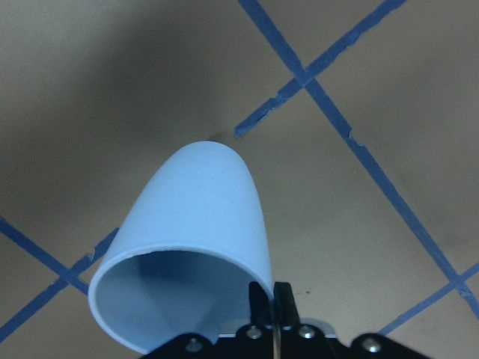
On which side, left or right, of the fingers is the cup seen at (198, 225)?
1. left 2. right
1
